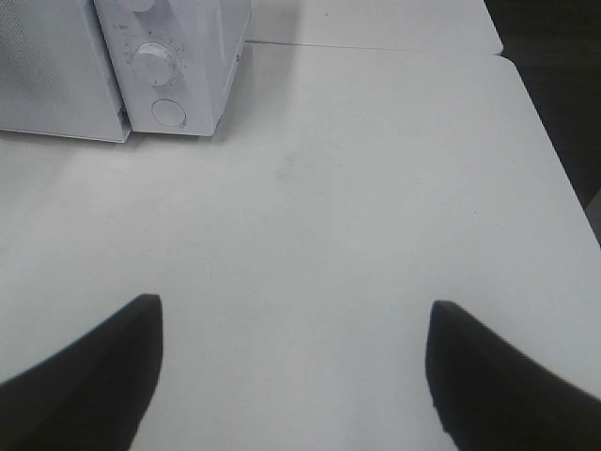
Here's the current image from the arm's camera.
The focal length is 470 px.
Prompt: How distant is the point at x=327, y=381 from the point at x=295, y=404, in millimeters? A rough figure will do.
Response: 29

Prompt: If I'm looking through this camera, how far away is the point at x=295, y=99, in millimeters? A rough figure will do.
Response: 601

Prompt: What distance is the point at x=531, y=406 from the camera at, in millimeters? A rough figure will do.
Response: 77

Prompt: Can you tell how far the point at x=295, y=404 is from the camera, in millimeters? A rough figure will do.
Response: 343

Prompt: What's the depth to the point at x=98, y=340, in millimeters? A rough figure will do.
Response: 90

Prompt: Of the point at x=327, y=381 and the point at x=444, y=409, which sits deeper in the scene?
Response: point at x=327, y=381

